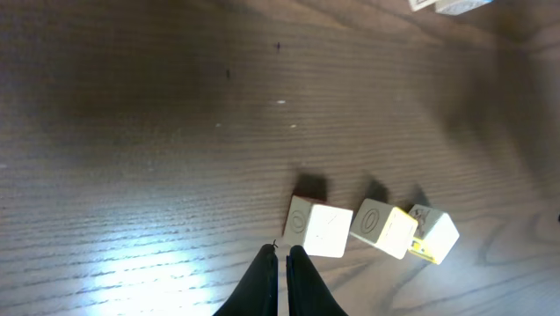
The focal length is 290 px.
Tell me how far into the scene point (502, 30) sits, measured from the camera. Use metres. 0.287 m.
I need the actual distance from point (545, 269) to point (254, 44), not the on-screen one. Use metres. 0.463 m.
For this image, determine the depth of point (231, 260). Use metres. 0.181 m.
